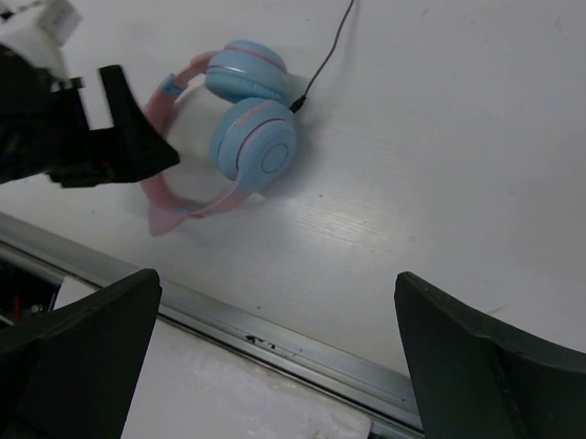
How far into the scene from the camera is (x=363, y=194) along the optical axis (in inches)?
15.73

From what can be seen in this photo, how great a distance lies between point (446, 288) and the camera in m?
0.36

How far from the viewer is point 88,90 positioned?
562 millimetres

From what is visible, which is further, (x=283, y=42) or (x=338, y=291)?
(x=283, y=42)

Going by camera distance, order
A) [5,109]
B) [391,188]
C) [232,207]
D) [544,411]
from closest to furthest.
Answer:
[544,411] → [5,109] → [391,188] → [232,207]

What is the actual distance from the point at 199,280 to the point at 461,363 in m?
0.39

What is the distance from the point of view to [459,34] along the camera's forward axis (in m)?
0.39

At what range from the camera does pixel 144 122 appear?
38.1 cm

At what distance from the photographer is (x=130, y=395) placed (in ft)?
0.40

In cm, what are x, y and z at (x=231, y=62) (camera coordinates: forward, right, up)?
(39.2, -5.9, 14.9)

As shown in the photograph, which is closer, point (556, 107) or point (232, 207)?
point (556, 107)

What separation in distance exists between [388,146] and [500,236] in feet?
0.43

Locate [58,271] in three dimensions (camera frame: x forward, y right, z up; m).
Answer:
(0.524, -0.302, -0.068)

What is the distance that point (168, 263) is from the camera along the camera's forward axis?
469mm

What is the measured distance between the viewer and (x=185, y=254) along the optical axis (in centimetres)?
46.3

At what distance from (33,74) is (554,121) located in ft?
1.32

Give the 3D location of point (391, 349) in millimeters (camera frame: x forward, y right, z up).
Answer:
(368, 89, -117)

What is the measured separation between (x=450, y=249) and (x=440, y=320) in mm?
279

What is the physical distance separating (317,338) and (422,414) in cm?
28.3

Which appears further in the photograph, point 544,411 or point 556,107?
point 556,107

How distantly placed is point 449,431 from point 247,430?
349 millimetres

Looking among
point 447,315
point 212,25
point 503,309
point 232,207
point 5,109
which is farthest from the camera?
point 212,25

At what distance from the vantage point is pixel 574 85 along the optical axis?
0.35m
